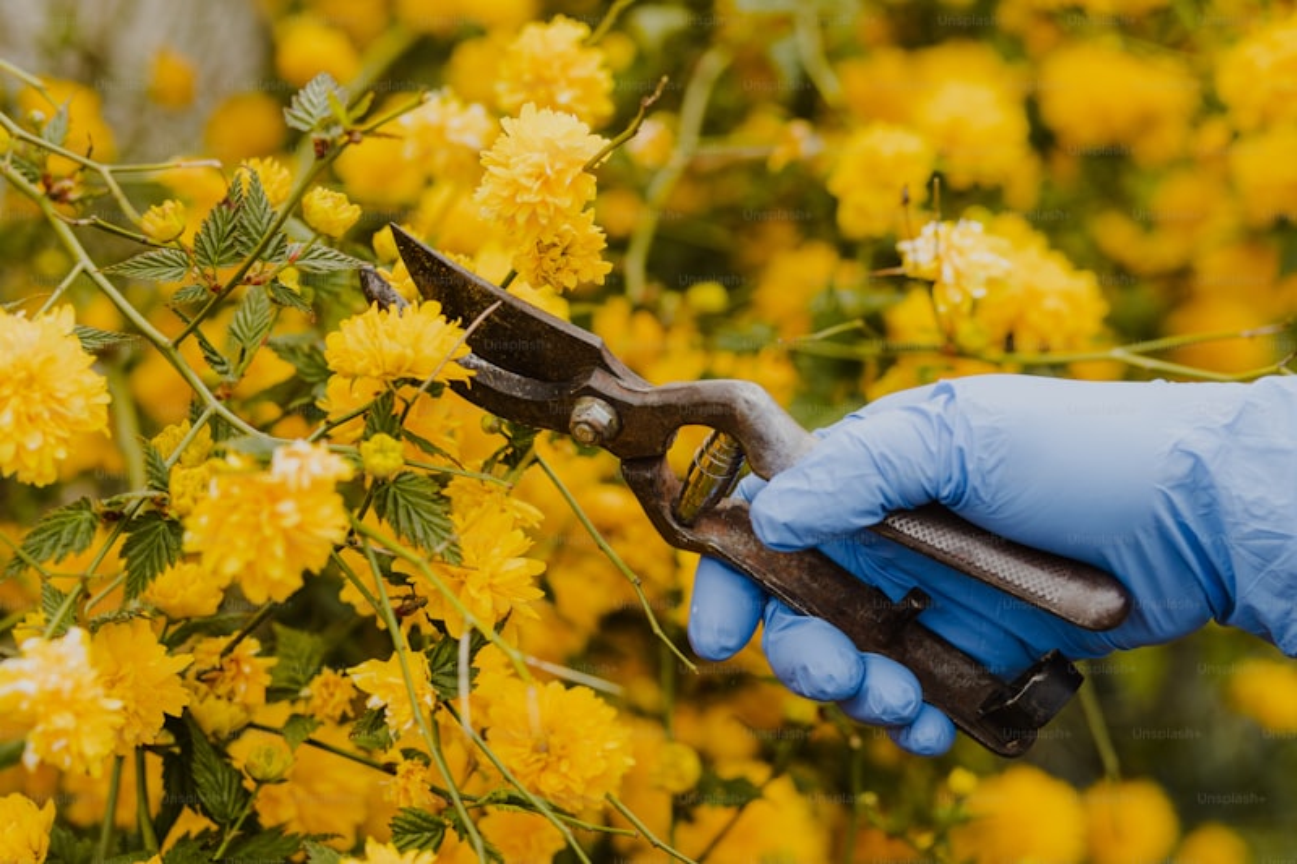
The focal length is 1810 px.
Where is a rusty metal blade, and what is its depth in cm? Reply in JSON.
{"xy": [506, 323], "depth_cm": 47.6}
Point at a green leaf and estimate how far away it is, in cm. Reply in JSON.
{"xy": [216, 782], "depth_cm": 46.6}
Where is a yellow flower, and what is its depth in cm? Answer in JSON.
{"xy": [271, 521], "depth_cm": 39.8}
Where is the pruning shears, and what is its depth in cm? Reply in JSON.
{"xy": [717, 524], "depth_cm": 49.8}
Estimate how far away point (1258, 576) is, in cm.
50.6
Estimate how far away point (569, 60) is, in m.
0.550
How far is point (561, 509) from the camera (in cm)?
60.3
